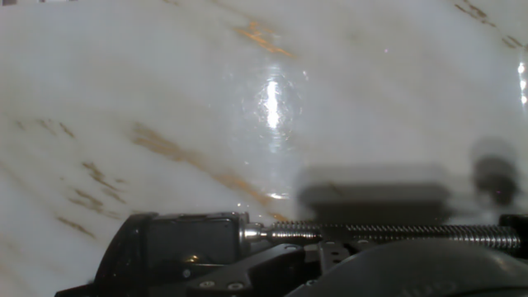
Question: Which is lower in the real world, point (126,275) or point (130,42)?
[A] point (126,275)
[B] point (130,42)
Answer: [B]

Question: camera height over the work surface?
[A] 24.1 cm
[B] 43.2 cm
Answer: [A]

